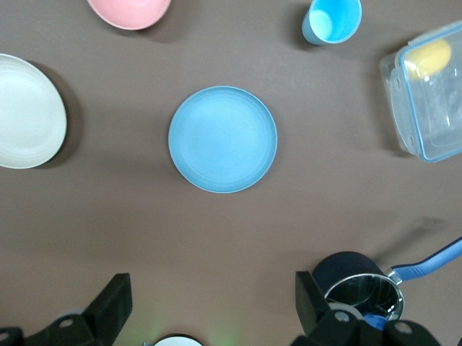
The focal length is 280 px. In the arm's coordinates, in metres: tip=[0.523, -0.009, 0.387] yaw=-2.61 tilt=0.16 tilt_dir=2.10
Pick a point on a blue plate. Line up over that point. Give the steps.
Blue plate: at (224, 133)
Where the gripper would land: (224, 150)
Offset right in the image ≈ 0.000 m
Offset up in the image ≈ 0.033 m
Image right, in the arm's axes = (cos(yaw), sin(yaw)) = (cos(-2.61), sin(-2.61)) = (-0.862, -0.507)
Image up, in the arm's axes = (-sin(yaw), cos(yaw)) = (0.507, -0.862)
Move = offset right × image right + offset up × image up = 0.000 × (-0.862, -0.507) + 0.033 × (0.507, -0.862) = (0.017, -0.028) m
New position = tip + move = (0.523, -0.009) + (0.017, -0.028) = (0.540, -0.037) m
Distance to move = √(0.017² + (-0.028)²) = 0.033 m
Already lined up (within 0.02 m)? 0.033 ≥ 0.02, so no
